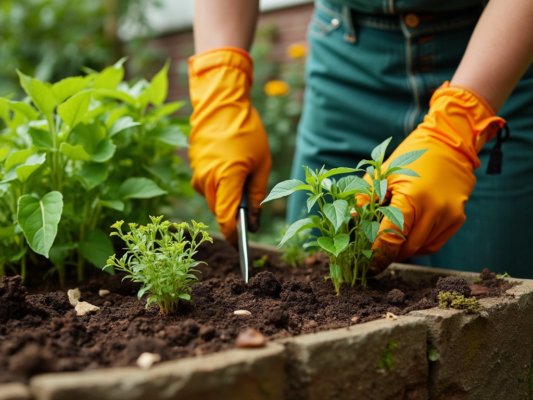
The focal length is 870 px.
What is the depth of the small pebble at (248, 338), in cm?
78.6
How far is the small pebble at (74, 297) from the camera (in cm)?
94.1
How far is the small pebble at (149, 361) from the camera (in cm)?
74.4
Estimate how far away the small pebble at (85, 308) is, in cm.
90.4
